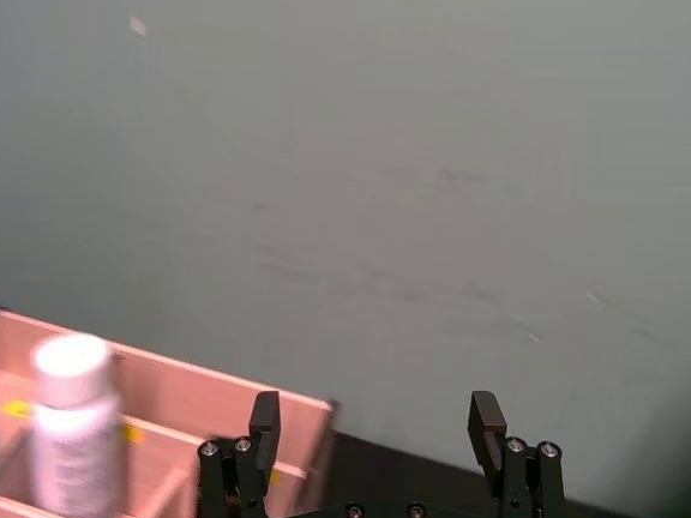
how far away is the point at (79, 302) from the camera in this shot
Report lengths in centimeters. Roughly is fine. 54 cm.
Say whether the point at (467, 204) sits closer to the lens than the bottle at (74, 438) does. No.
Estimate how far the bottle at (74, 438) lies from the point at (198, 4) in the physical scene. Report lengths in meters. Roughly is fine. 0.35 m.
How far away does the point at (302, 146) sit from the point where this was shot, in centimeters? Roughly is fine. 43 cm.
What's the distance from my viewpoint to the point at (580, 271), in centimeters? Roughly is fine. 41 cm.
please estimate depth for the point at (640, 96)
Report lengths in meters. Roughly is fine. 0.36 m.
